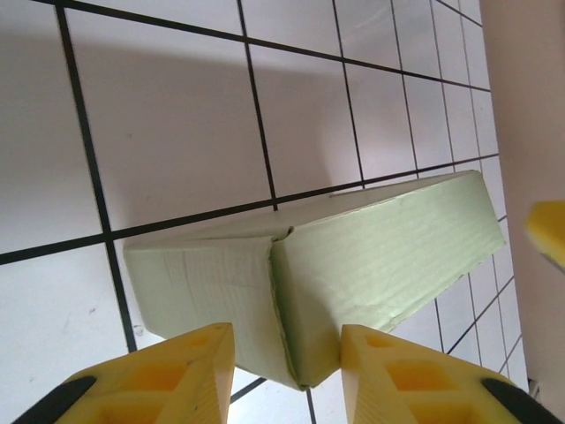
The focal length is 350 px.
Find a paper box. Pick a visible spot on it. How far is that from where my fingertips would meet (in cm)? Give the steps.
Where the fingertips would meet: pixel (286, 341), depth ~ 9.4 cm
Paper box: pixel (365, 256), depth ~ 10.5 cm
Forward = object depth - fingertip depth = 10.5 - 9.4 = 1.1 cm
Right of the fingertips ~ 2.4 cm
Down from the fingertips ~ -2.1 cm
Distance = sqrt(forward**2 + right**2 + down**2) = sqrt(1.1**2 + 2.4**2 + (-2.1)**2) = 3.4 cm
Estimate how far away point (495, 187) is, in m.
0.53
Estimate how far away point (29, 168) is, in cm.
13.4
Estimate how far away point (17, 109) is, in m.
0.13
